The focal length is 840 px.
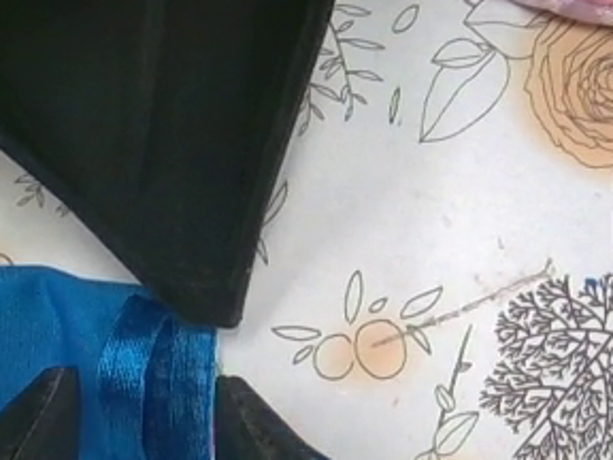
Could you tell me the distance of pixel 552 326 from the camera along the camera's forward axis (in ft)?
0.63

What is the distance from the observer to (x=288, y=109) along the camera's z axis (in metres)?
0.13

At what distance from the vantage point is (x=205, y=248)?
0.502 ft

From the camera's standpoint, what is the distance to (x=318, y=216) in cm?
18.3

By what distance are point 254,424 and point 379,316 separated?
7.4 cm

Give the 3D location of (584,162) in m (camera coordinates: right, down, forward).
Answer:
(0.059, -0.014, 0.195)

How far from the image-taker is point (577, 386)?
0.19 metres

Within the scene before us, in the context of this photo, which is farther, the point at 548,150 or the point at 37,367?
the point at 548,150

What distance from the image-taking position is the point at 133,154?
0.14 meters

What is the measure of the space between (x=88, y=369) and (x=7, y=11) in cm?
7.1

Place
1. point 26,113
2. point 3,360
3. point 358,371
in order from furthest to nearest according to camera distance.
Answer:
point 358,371 → point 3,360 → point 26,113

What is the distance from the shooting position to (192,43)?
0.13 metres

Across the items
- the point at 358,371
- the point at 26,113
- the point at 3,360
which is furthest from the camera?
the point at 358,371

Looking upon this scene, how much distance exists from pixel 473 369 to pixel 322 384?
33 millimetres

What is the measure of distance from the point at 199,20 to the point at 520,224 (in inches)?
3.72

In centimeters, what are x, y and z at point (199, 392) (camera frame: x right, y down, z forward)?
(-2.2, 3.3, 16.8)

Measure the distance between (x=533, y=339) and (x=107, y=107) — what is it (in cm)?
10.7

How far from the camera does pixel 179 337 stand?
0.546ft

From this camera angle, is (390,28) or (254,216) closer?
(254,216)

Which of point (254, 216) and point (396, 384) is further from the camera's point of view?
point (396, 384)

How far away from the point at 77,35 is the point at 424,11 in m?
0.09

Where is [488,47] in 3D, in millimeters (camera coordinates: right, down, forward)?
(38, -39, 193)

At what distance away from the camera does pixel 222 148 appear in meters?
0.14
